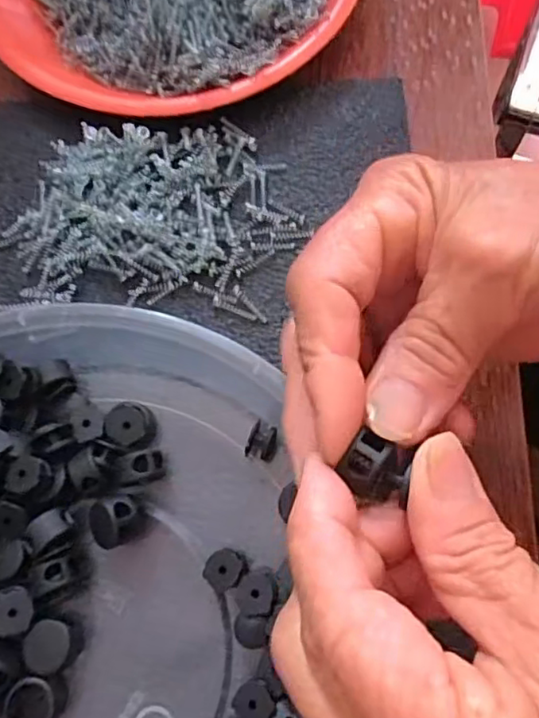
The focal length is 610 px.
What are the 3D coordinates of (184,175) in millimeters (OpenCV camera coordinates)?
(-38, -84, 269)

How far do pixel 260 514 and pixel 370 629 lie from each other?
118mm

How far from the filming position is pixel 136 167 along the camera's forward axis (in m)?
0.267

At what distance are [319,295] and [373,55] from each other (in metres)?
0.201

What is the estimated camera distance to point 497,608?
130mm

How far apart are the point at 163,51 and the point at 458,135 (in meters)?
0.146

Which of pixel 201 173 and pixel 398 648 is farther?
pixel 201 173

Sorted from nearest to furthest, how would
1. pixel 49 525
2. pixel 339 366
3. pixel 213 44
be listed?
pixel 339 366
pixel 49 525
pixel 213 44

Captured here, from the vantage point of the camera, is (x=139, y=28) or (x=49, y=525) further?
(x=139, y=28)

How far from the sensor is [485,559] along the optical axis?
0.450 ft

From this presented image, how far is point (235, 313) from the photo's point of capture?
0.256 meters

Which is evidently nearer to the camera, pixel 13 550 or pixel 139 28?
pixel 13 550

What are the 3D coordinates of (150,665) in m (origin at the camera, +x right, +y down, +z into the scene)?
(-0.041, 0.108, 0.229)

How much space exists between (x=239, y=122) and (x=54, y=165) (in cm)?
8.5

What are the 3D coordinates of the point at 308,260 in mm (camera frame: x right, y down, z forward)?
(11, -27, 163)

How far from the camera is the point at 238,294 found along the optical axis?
0.257 metres

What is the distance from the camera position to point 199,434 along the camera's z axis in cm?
24.6

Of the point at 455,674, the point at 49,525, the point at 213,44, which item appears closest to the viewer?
the point at 455,674

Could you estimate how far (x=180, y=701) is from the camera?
224mm

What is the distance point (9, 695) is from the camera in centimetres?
21.9

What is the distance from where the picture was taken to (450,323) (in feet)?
0.516

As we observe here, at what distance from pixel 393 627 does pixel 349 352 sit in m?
0.064

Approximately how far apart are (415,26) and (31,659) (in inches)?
12.93
